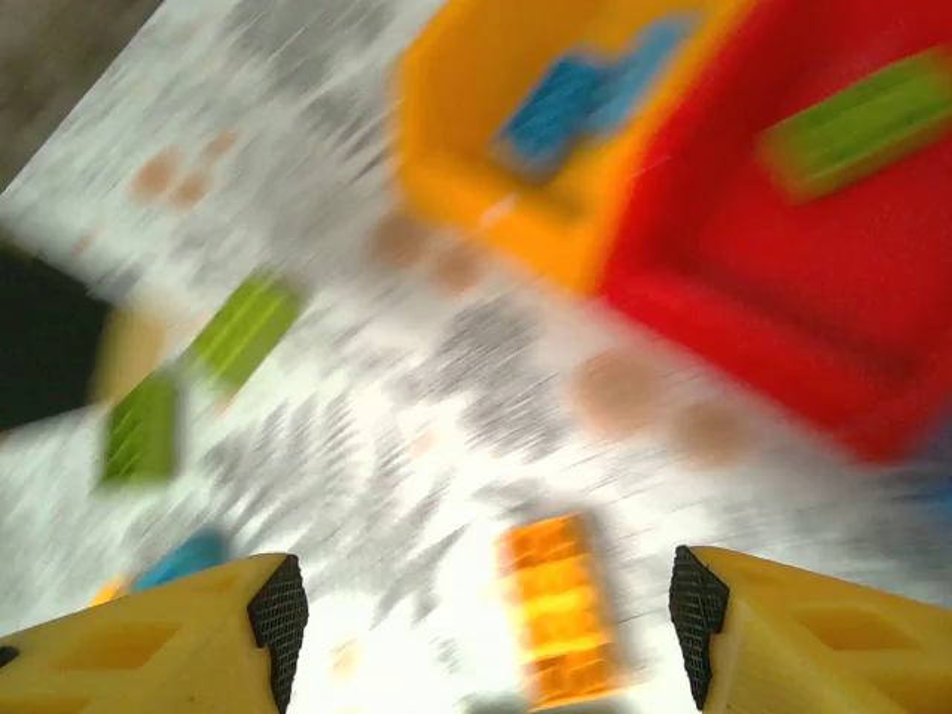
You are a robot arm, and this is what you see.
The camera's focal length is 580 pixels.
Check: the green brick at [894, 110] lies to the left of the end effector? No.
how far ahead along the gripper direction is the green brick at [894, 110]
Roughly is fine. 18 cm.
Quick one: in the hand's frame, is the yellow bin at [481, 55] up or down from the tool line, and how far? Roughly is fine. Up by 9 cm.
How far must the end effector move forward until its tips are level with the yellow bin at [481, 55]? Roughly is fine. 25 cm.
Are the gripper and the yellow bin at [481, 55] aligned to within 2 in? No.
